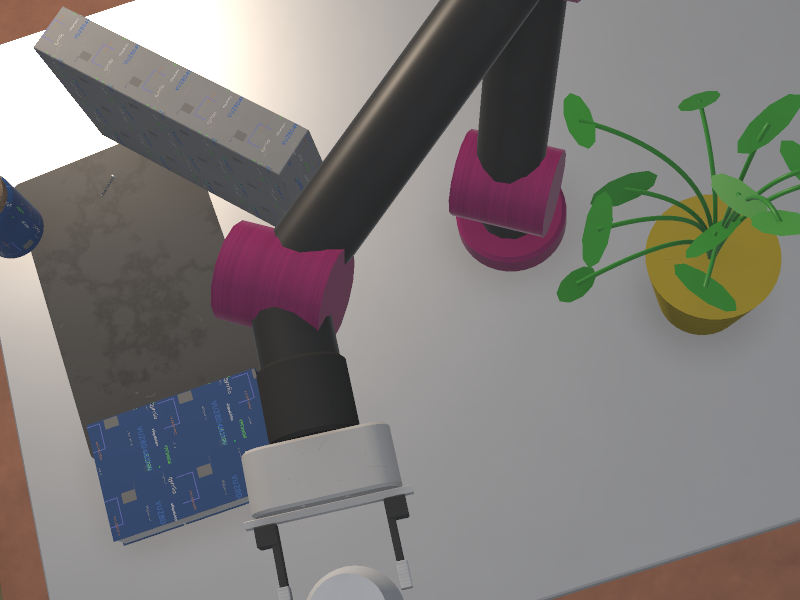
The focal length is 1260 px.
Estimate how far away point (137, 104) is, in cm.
117.8
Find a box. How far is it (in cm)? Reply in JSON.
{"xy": [180, 118], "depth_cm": 115.7}
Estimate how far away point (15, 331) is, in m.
1.321
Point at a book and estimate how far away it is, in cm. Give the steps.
Position in the image: (178, 457)
Edge pixels: (165, 398), (206, 517)
Apparent span = √((206 − 165)² + (517 − 398)²) = 126 px
Real span ≈ 12.4 cm
Distance = focal length × real span ÷ apparent span = 1260 × 12.4 ÷ 126 = 124.0 cm
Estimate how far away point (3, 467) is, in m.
2.040
